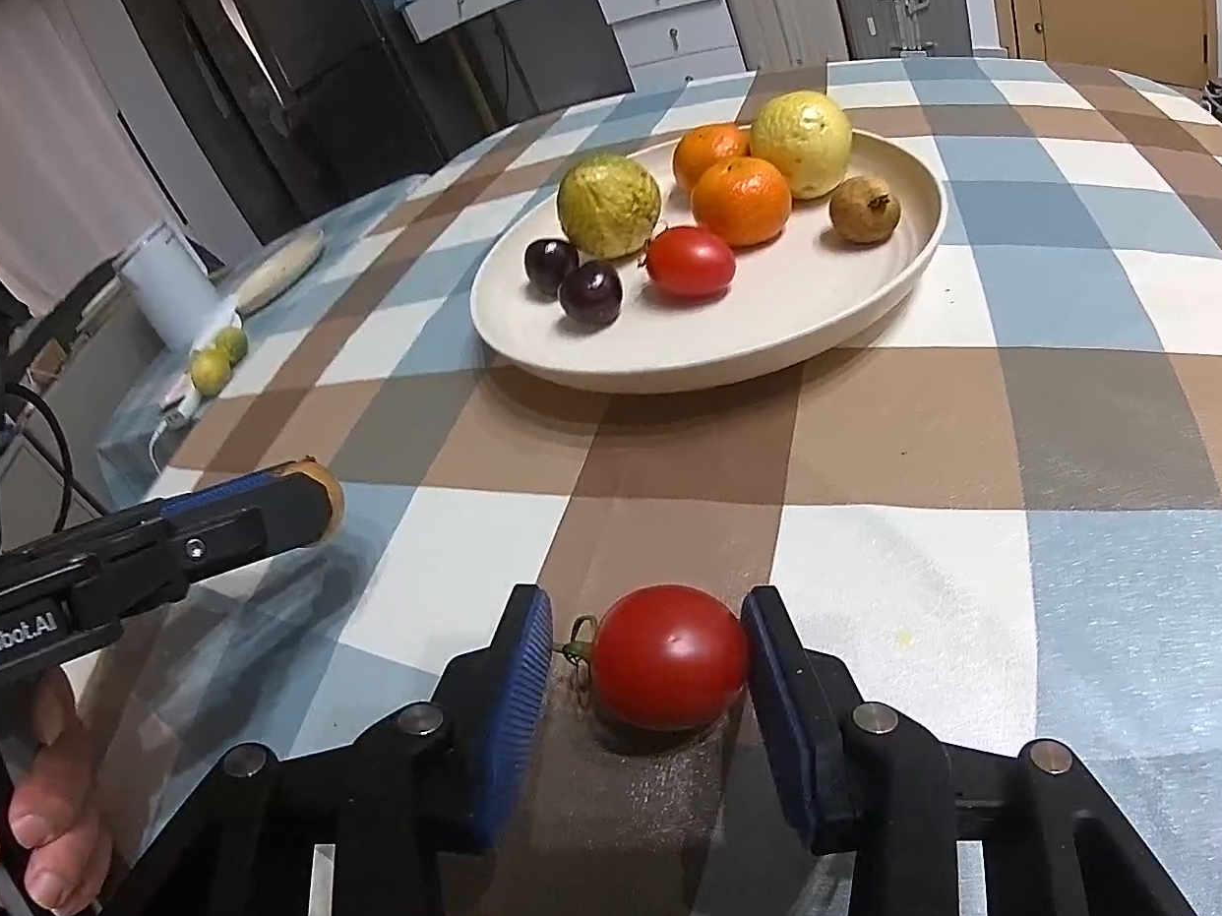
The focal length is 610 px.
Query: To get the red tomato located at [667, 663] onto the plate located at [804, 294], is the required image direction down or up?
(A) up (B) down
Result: (A)
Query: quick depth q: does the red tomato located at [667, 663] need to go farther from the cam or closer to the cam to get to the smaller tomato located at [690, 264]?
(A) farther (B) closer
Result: (A)
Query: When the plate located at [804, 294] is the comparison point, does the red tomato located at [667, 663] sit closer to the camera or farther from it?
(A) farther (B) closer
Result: (B)
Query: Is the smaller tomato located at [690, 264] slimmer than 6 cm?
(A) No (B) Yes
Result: (B)
